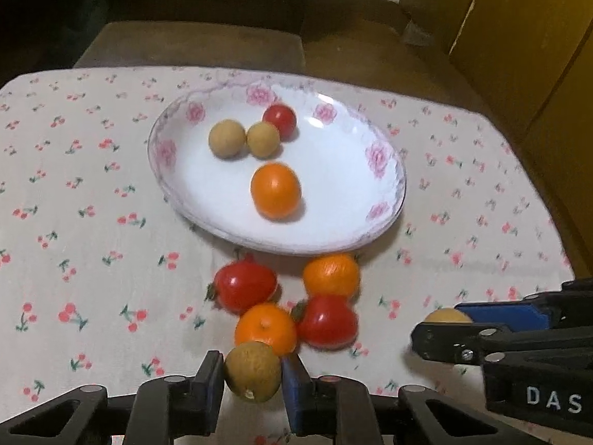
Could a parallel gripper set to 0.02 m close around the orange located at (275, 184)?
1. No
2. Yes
1. No
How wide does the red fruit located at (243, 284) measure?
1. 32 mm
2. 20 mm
1. 32 mm
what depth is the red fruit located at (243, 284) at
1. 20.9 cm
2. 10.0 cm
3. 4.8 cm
1. 20.9 cm
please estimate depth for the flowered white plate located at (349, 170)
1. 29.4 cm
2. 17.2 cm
1. 29.4 cm
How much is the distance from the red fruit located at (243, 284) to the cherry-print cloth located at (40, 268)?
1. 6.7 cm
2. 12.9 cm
2. 12.9 cm
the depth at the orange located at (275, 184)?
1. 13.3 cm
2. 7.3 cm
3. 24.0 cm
3. 24.0 cm
